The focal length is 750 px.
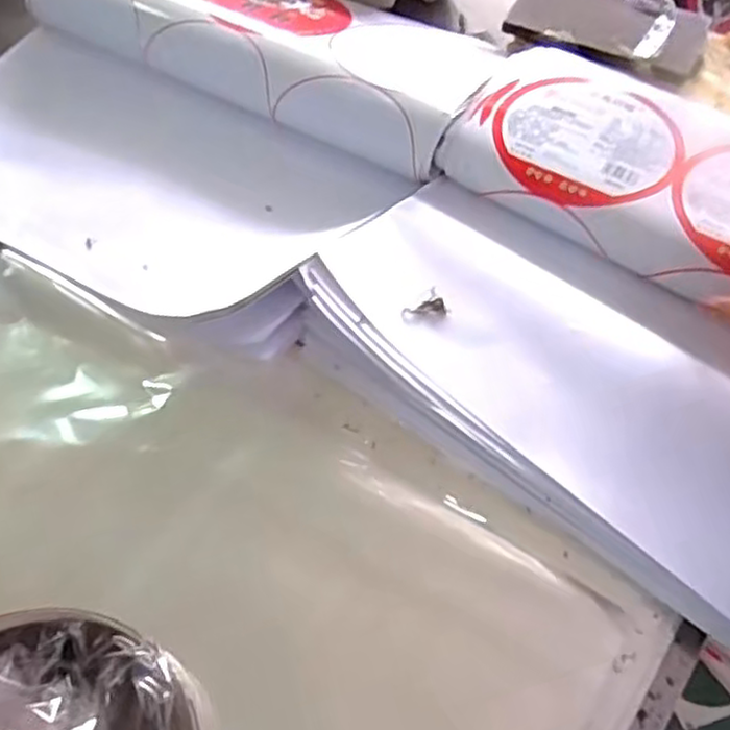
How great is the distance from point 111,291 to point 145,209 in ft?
0.300

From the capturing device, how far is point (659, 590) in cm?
48.3

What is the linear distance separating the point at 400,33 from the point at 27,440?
0.509 meters

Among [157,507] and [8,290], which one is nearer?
[157,507]

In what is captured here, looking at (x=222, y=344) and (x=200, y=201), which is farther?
(x=200, y=201)

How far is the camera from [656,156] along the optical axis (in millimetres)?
639

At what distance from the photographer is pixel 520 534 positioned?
0.506 meters

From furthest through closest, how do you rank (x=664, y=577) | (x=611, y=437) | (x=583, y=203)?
(x=583, y=203), (x=611, y=437), (x=664, y=577)

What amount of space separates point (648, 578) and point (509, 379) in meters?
0.162

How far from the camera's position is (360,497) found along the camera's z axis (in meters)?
0.512

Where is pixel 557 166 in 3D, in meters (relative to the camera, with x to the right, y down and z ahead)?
(0.158, -0.163, 0.628)

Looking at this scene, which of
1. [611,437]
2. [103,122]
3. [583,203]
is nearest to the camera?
[611,437]

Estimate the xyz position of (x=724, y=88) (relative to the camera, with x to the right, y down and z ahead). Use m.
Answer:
(0.330, -0.254, 0.708)

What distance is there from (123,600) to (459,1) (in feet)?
2.315

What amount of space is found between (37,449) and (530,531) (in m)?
0.344

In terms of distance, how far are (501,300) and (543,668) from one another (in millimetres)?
263

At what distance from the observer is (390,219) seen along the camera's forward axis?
60.5 cm

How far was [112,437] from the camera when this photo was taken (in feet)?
1.745

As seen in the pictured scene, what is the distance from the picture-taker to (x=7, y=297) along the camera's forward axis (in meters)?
0.574

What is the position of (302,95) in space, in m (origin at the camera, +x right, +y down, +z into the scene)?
(-0.055, -0.239, 0.673)

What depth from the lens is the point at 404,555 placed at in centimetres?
49.3

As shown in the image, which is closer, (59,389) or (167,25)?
(59,389)

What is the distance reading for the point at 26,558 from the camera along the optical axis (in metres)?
0.483
